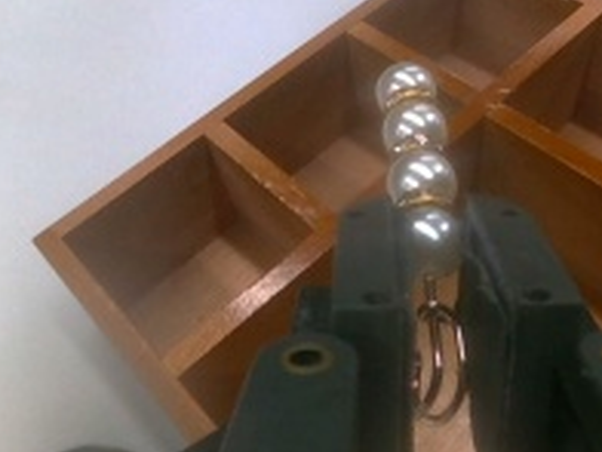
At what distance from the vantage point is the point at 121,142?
29.6cm

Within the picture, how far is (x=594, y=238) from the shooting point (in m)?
0.19

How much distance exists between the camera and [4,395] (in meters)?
0.24

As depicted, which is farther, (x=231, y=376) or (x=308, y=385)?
(x=231, y=376)

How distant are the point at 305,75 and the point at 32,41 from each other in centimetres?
18.3

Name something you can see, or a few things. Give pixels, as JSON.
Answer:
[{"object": "short pearl string", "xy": [416, 170]}]

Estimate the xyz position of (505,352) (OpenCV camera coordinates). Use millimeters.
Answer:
(23, 14, 74)

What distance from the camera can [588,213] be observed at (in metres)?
0.19

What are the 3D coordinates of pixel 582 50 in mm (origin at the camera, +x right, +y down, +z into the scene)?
(98, -61, 223)

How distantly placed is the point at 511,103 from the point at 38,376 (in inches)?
7.20

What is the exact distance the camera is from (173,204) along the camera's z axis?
0.746 ft

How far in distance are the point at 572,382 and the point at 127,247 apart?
178 millimetres

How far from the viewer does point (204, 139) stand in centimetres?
21.8

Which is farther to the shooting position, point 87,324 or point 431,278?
point 87,324

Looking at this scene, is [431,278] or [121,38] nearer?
[431,278]

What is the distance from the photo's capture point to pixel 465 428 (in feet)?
0.64

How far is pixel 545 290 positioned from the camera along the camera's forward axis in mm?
74

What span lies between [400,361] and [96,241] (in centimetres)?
15.7
